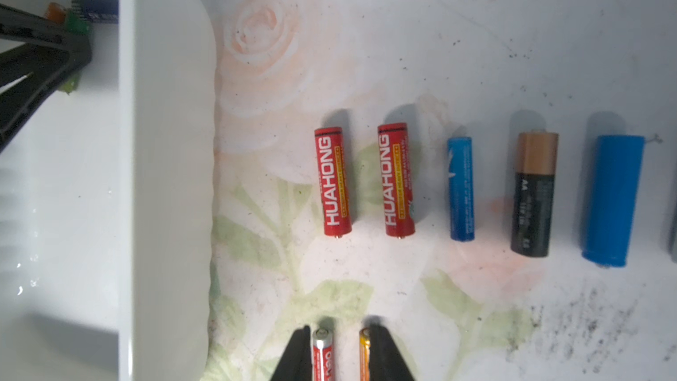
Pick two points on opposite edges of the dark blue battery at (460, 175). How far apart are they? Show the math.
True size ≈ 4.2 cm
Endpoints: (459, 137), (462, 240)
Size in pixels = √((462 − 459)² + (240 − 137)²) = 103 px
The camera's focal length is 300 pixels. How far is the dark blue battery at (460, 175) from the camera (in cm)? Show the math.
Distance = focal length × true size ÷ size in pixels = 300 × 4.2 ÷ 103 = 12.2 cm
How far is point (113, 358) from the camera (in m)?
0.184
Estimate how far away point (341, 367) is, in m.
0.156
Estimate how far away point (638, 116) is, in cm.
12.2
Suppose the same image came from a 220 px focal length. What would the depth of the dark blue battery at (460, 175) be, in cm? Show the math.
Distance = focal length × true size ÷ size in pixels = 220 × 4.2 ÷ 103 = 9.0 cm
